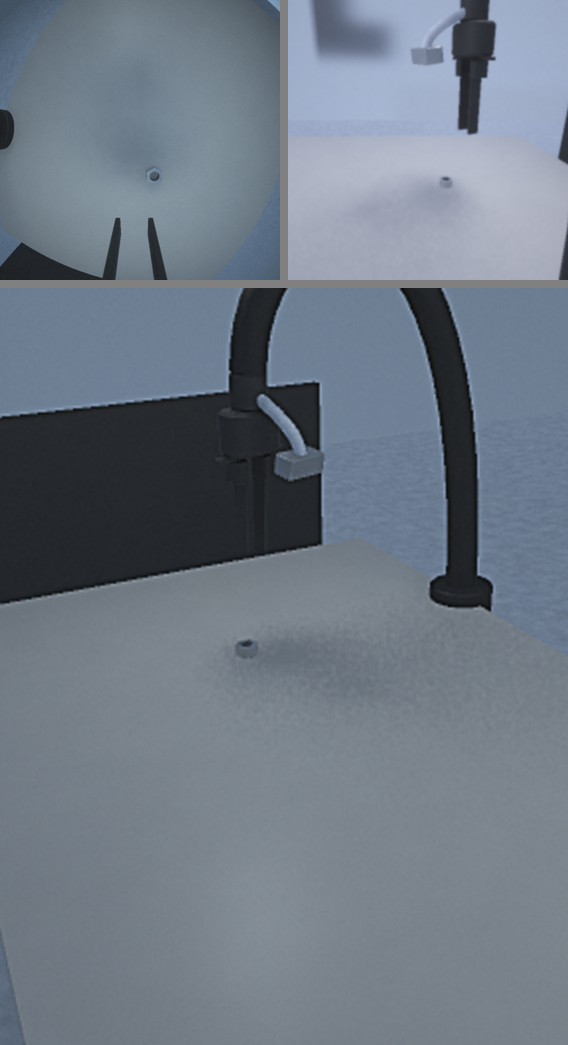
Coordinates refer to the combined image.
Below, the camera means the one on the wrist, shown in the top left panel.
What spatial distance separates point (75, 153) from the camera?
229 millimetres

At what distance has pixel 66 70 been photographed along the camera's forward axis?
8.76 inches

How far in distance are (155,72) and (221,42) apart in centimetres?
19.1

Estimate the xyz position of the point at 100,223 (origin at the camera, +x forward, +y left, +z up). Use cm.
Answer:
(23.5, 7.9, -16.2)

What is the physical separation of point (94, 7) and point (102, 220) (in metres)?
0.465

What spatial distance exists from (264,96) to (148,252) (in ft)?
1.537

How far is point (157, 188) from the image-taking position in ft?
0.785

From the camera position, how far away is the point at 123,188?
236 millimetres

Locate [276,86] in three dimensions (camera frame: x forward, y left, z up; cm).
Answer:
(25.0, -37.8, 16.7)

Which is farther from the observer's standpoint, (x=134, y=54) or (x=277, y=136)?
(x=277, y=136)

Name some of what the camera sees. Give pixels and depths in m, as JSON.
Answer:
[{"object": "nut", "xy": [157, 178], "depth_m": 0.233}]

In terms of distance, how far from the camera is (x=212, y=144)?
24.2cm

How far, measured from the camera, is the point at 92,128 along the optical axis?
229mm

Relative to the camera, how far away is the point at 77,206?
0.761 ft

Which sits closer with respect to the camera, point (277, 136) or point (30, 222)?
point (30, 222)

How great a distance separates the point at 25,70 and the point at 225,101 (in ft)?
1.379

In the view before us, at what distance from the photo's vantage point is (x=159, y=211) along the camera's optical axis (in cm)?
24.1

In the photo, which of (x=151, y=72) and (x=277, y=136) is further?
(x=277, y=136)
